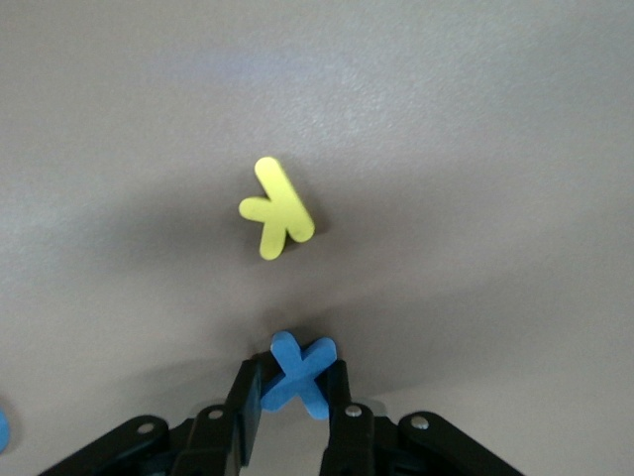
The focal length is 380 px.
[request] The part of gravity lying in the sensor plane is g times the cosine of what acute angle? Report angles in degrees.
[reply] About 80°.
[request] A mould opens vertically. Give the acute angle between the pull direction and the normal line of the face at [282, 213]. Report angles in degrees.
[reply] About 4°.
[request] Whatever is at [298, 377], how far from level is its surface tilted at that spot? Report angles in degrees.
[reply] About 11°.
